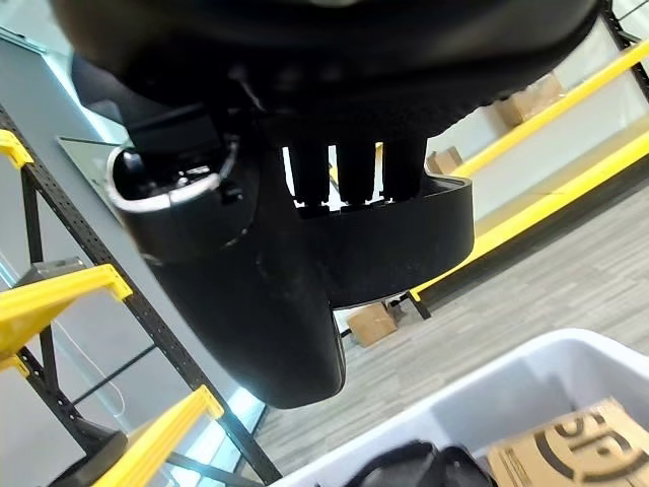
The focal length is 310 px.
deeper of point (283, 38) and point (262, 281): Point (262, 281)
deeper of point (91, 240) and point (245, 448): Point (245, 448)
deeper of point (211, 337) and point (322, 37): Point (211, 337)
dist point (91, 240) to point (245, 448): 68 centimeters
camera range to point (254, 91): 7 centimeters
